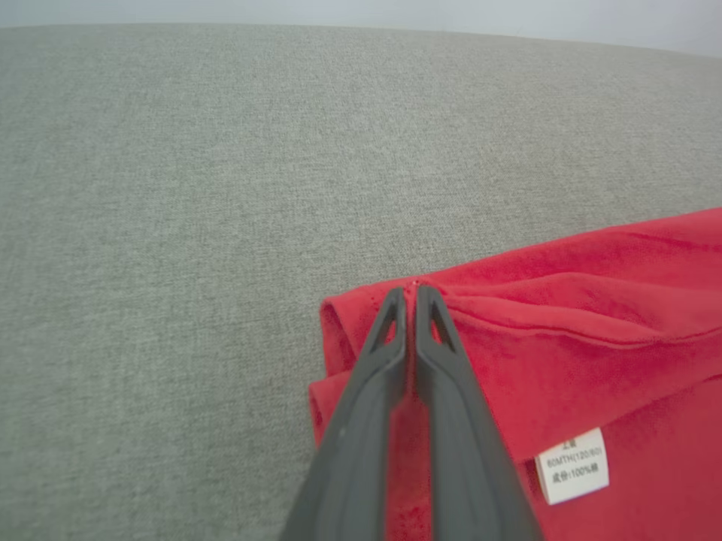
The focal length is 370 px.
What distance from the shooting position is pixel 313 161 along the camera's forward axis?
0.585ft

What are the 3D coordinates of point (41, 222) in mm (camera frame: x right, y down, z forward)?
(-127, -19, 156)

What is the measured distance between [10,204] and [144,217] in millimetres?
57

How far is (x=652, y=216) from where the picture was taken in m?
0.170

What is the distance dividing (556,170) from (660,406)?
12.1 centimetres

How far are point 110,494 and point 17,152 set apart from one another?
16.1 centimetres

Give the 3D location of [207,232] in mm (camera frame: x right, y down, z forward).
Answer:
(-61, -15, 155)

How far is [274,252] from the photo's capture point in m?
0.150

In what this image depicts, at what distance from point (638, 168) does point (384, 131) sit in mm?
147

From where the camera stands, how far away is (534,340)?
0.384ft

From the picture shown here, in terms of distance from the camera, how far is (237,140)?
0.603ft

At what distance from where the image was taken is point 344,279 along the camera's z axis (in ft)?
0.475

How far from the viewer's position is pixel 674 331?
0.391ft

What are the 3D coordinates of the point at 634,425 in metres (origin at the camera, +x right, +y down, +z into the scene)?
(0.094, 0.054, 0.116)

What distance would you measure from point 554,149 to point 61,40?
311mm

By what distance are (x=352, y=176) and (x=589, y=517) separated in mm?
157

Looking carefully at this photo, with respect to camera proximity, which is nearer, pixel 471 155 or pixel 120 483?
pixel 120 483

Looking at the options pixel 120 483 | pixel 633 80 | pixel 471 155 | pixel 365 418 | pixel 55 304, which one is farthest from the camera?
pixel 633 80

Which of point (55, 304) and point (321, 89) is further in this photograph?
point (321, 89)

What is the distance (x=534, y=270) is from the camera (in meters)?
0.140

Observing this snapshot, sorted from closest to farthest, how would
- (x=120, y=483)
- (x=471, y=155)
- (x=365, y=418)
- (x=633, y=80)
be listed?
(x=365, y=418) → (x=120, y=483) → (x=471, y=155) → (x=633, y=80)

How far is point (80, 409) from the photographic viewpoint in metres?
0.121
